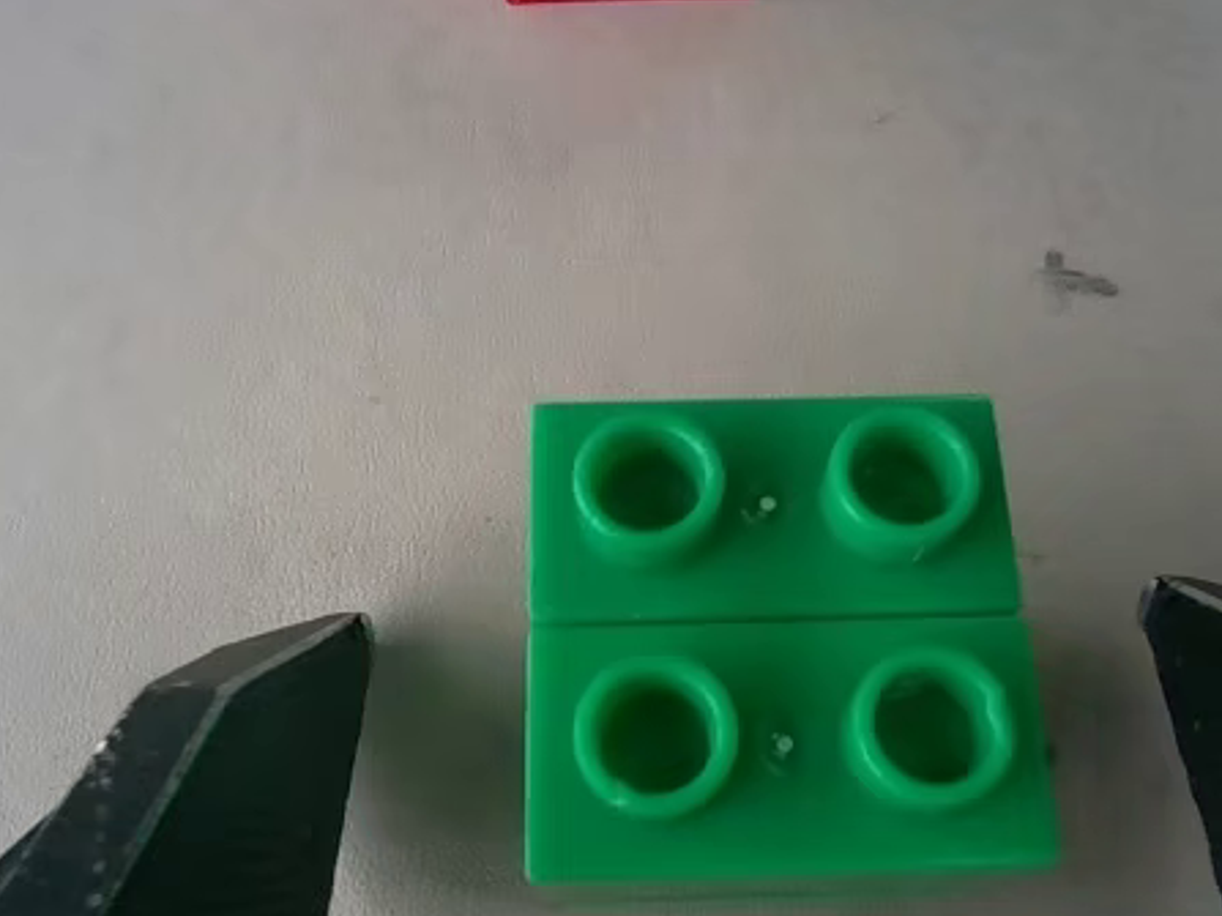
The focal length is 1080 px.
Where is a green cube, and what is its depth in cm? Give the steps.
Position in the image: (785, 687)
Edge pixels: (530, 646), (1025, 638)
Size in pixels = √((1025 - 530)² + (646 - 638)²) = 495 px
Actual size ≈ 3.6 cm
Depth = focal length · actual size / size in pixels = 1080 · 3.6 / 495 = 7.9 cm
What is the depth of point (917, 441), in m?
0.081
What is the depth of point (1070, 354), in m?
0.112
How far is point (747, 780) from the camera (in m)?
0.076
